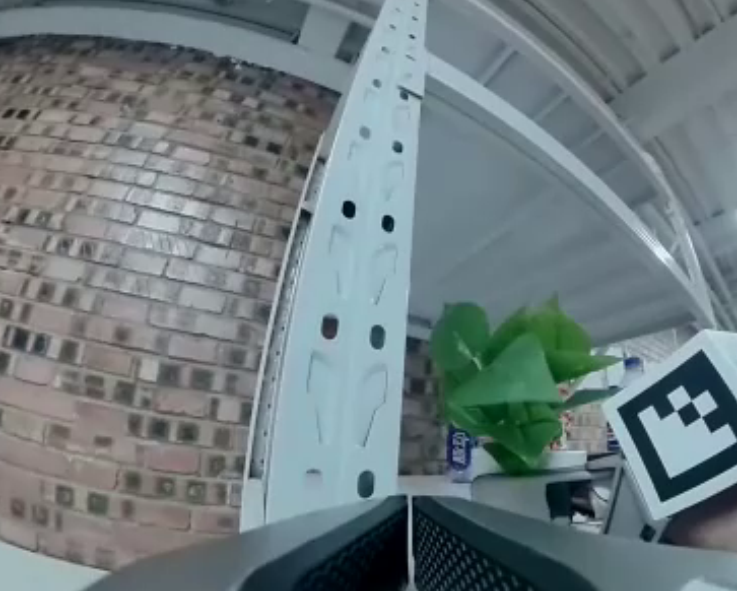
Distance from camera: which is greater, the spot at pixel (403, 281) or the spot at pixel (541, 177)? Use a full sentence.
From the camera's viewpoint, the farther of the spot at pixel (403, 281) and the spot at pixel (541, 177) is the spot at pixel (541, 177).
Please report how much more distance separates the camera from the spot at pixel (173, 372) than from the spot at pixel (307, 338). Use a full sentence.
The depth of the spot at pixel (173, 372) exceeds that of the spot at pixel (307, 338) by 499 millimetres.
Which is at a greater distance from the camera, the spot at pixel (340, 281) or the spot at pixel (212, 352)? Use a full sentence.
Between the spot at pixel (340, 281) and the spot at pixel (212, 352), the object deeper in the scene is the spot at pixel (212, 352).
How far is the spot at pixel (212, 352) away from the spot at pixel (403, 281)? Use a full sentence.
The real-world distance between the spot at pixel (212, 352) and the spot at pixel (403, 281) is approximately 657 millimetres.
I'd like the distance from the camera to the spot at pixel (638, 244). Use a full sentence.
The estimated depth of the spot at pixel (638, 244) from the camera is 350 millimetres.
Measure how far the spot at pixel (307, 338) and the spot at pixel (340, 281) are from each other. Use a full sentence.
Between the spot at pixel (307, 338) and the spot at pixel (340, 281), the distance is 29 millimetres.
